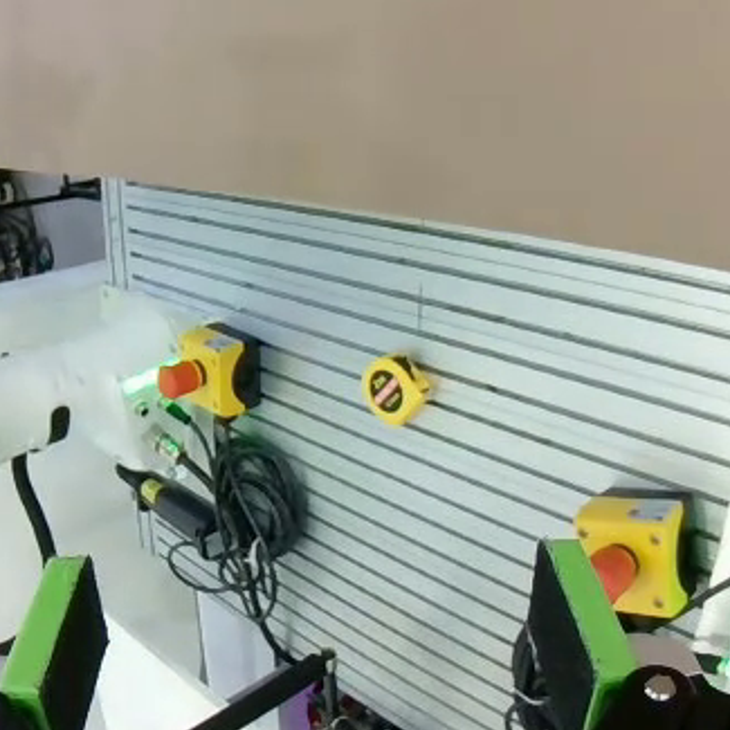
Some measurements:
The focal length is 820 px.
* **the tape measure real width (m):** 0.059
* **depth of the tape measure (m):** 0.707
